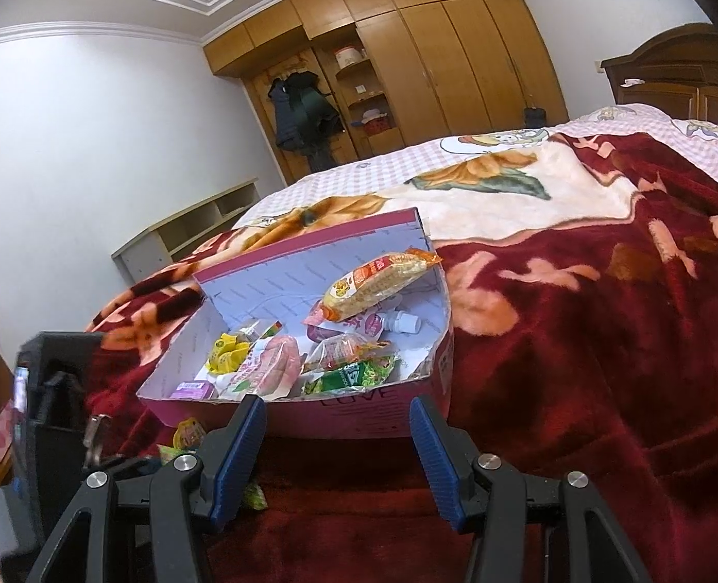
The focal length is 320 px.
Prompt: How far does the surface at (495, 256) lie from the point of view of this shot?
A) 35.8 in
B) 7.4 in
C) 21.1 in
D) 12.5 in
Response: D

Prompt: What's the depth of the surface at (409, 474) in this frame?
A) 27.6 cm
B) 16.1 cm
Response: B

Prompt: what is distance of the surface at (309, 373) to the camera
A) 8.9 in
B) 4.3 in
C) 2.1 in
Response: A

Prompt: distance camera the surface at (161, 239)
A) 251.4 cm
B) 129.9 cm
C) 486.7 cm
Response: B

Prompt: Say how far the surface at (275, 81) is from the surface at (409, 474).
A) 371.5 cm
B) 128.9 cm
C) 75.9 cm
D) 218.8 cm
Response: A

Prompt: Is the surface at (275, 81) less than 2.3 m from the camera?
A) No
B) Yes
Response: A

